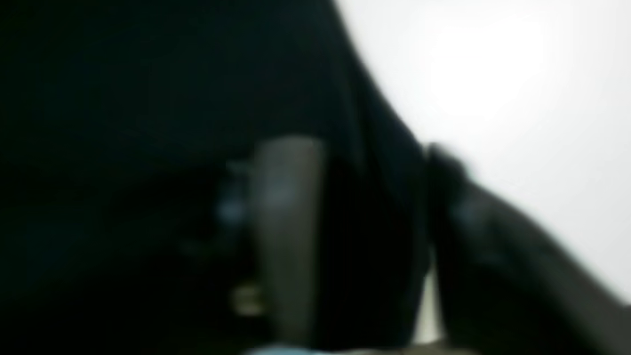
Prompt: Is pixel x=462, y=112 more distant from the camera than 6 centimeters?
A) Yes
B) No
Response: A

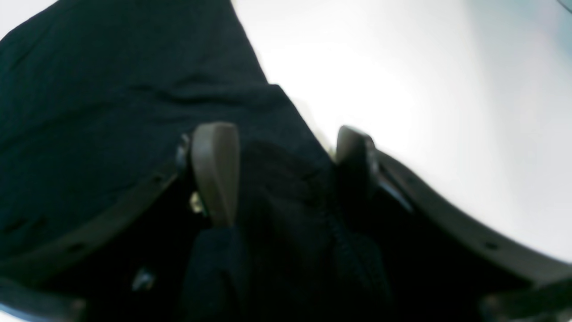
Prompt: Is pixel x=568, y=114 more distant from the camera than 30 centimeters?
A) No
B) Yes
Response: A

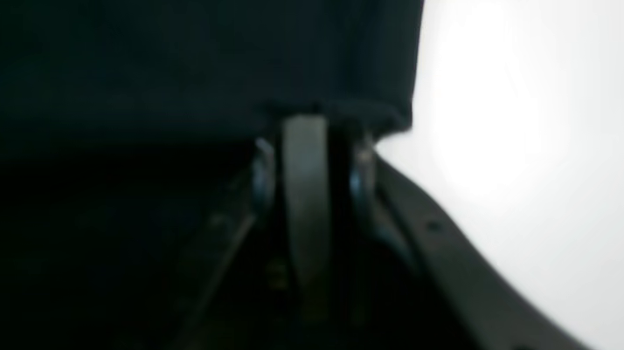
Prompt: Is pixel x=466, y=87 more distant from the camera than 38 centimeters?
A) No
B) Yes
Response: A

